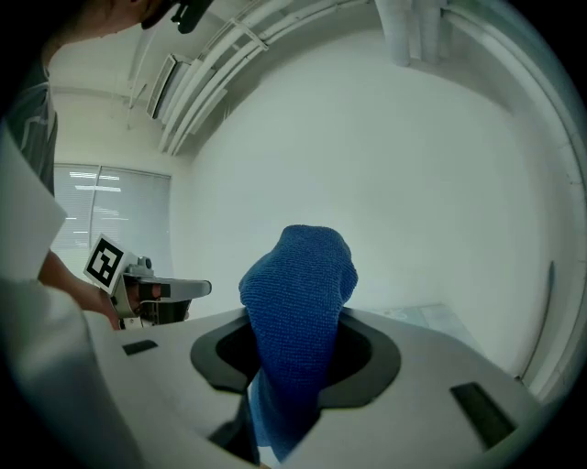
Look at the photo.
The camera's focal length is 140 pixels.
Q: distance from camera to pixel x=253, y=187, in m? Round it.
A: The depth is 0.91 m.
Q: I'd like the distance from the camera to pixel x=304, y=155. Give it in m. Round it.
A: About 0.71 m from the camera.
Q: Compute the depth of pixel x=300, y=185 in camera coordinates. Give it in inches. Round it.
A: The camera is 28 in from pixel x=300, y=185.
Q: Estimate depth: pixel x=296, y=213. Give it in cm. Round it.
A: About 74 cm from the camera.
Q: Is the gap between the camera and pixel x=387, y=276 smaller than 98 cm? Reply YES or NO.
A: YES.
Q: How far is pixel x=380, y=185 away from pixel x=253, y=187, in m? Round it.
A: Estimated: 0.77 m.
